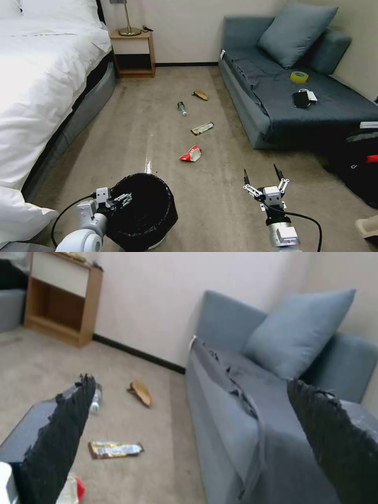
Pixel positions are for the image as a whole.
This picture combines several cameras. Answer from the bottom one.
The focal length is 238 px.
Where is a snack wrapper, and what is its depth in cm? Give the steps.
Pixel: (116, 448)
Opposite edges: (90, 450), (143, 450)
Size in the image = 143 - 90 = 53 px
Real size ~ 19.7 cm
Depth = focal length * real size / size in the image = 238 * 19.7 / 53 = 88.5 cm
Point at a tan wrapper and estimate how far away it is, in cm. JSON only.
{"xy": [141, 392], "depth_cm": 128.9}
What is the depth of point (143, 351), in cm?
203.9
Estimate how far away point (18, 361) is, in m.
1.18
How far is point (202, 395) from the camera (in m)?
1.10
